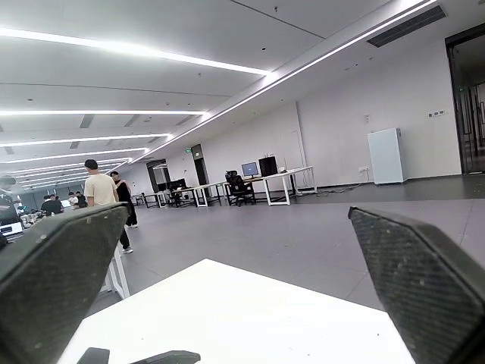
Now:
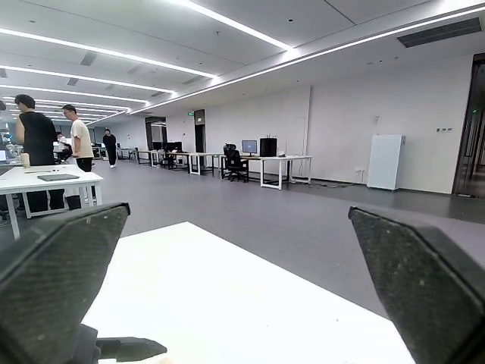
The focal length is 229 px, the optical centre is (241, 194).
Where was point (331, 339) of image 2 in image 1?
[370, 354]
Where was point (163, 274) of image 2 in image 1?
[191, 318]
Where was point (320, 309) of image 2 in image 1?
[353, 324]
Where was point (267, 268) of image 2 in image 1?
[292, 291]
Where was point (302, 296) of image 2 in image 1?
[332, 315]
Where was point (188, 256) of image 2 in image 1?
[212, 294]
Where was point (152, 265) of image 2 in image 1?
[179, 310]
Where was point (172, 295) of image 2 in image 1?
[204, 338]
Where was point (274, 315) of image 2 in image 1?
[308, 339]
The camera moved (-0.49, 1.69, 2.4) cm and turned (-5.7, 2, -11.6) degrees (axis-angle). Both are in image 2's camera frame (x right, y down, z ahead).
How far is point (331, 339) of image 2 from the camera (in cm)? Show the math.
Same point in image 1: (370, 354)
Lens distortion: small
Corrected for the turn = (370, 354) rotated by (5.7, -2, 11.6) degrees = (322, 340)
Disparity in x = 322 - 331 = -9 px, too small to triangulate
Estimated depth: about 34.3 cm
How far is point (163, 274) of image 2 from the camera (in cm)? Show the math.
Same point in image 1: (191, 318)
Lens distortion: small
Corrected for the turn = (191, 318) rotated by (5.7, -2, 11.6) degrees = (164, 278)
Disparity in y = 278 - 274 = 4 px, too small to triangulate
Estimated depth: about 51.2 cm
